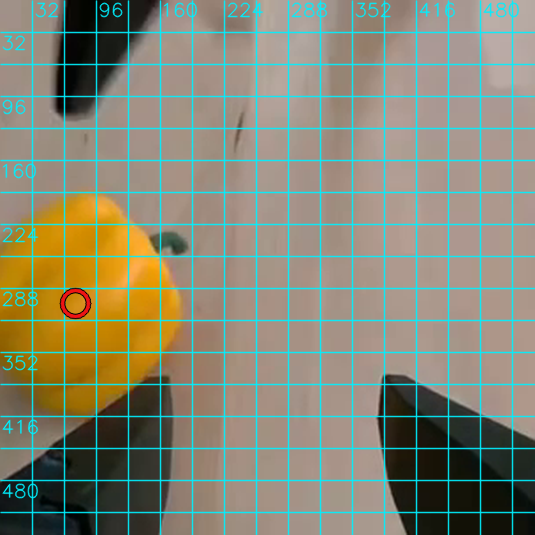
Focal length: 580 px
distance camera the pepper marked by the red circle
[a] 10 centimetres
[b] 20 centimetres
[b]
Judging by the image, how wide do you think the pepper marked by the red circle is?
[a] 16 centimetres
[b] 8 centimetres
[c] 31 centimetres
[b]
